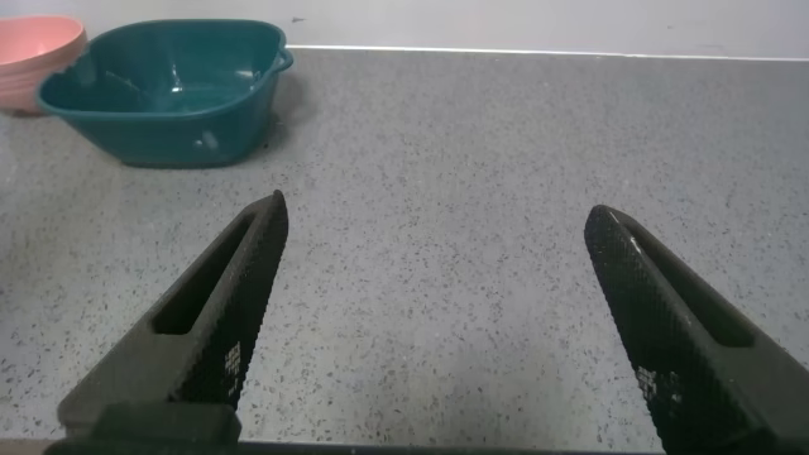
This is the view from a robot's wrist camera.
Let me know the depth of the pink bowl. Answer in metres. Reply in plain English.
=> The distance from the camera to the pink bowl is 0.508 meters.
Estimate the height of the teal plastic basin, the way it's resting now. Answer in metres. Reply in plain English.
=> As it sits, the teal plastic basin is 0.075 meters tall.
